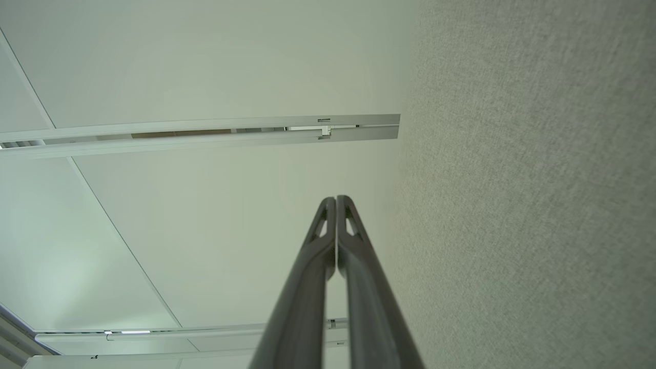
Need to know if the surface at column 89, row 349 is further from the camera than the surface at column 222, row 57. Yes
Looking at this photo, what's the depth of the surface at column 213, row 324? 122.2 cm
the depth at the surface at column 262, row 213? 87.8 cm
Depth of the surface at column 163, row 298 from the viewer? 110.2 cm
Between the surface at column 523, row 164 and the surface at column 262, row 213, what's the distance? 81.0 cm
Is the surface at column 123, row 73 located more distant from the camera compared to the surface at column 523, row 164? Yes
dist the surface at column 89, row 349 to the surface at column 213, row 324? 73.2 cm
